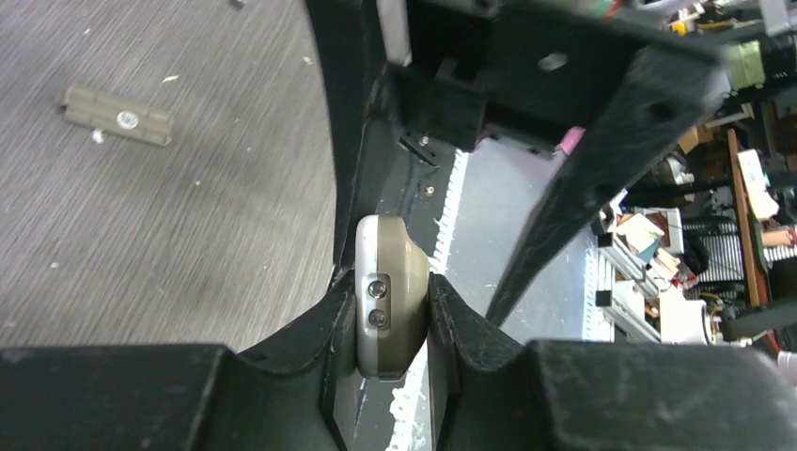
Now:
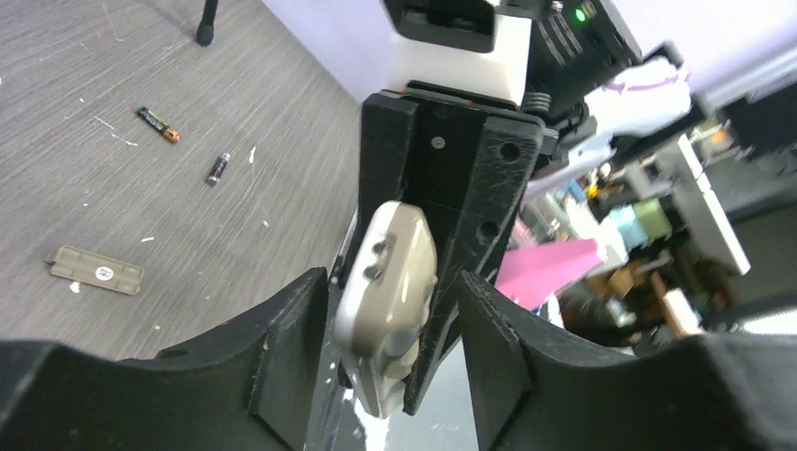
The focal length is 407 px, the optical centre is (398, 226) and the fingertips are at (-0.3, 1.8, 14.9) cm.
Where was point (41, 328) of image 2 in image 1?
[71, 181]
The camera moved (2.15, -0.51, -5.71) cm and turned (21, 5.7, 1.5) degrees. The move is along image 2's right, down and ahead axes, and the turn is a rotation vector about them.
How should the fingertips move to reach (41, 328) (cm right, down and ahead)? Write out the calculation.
Same point in image 1: (71, 181)
Lens distortion: small
Without the rotation = (71, 181) rotated by (-21, -5.7, -1.5) degrees = (-14, 346)
Shift in x = -14 - 41 = -55 px
Pixels from centre = -14 - 398 = -412 px
Depth = (focal length * move right - pixels from centre * move ahead) / shift = (407 * 2.15 - (-412) * (-5.71)) / (-55) = (875.05 - 2352.52) / (-55) = -1477.47 / (-55) = 26.9 cm
Right of the camera ≈ -23.9 cm
Down from the camera ≈ 6.8 cm
From the fingertips = (right, down, depth) - fingertips = (-23.9, 6.8, 26.9) - (-0.3, 1.8, 14.9) = (-23.6, 5.0, 12.0) cm
Between the fingers? no
